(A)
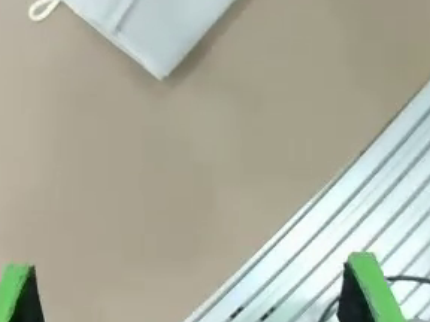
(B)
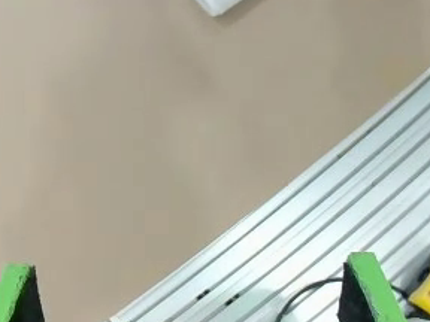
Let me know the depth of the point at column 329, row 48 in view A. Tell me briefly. Somewhere near 548 millimetres.
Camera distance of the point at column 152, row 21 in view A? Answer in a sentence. The point at column 152, row 21 in view A sits about 562 millimetres away.
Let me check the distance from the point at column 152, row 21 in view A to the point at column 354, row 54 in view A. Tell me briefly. Best guess: 216 millimetres.
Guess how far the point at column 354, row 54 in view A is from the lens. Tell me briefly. Approximately 546 millimetres.
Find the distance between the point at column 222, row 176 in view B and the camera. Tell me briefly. 591 millimetres from the camera.
